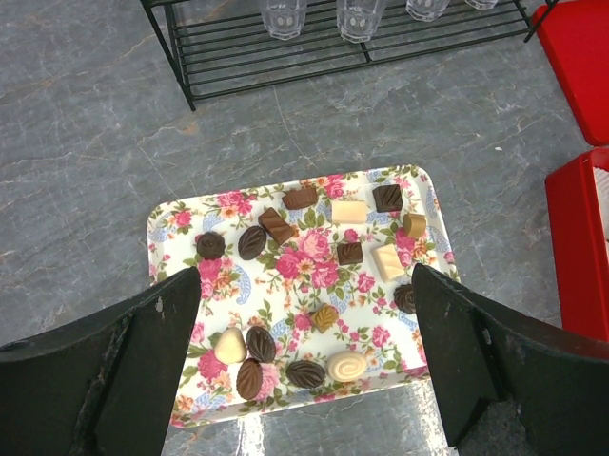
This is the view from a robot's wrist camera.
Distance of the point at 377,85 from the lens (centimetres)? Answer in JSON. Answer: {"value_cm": 44.2}
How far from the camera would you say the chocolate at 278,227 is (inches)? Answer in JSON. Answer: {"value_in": 14.7}
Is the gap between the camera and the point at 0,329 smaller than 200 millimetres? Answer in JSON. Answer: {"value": false}
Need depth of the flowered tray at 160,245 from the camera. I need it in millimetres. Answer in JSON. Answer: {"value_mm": 375}
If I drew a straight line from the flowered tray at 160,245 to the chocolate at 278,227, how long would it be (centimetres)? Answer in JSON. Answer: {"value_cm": 12.1}
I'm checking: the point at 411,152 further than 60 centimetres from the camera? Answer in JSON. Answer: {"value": false}
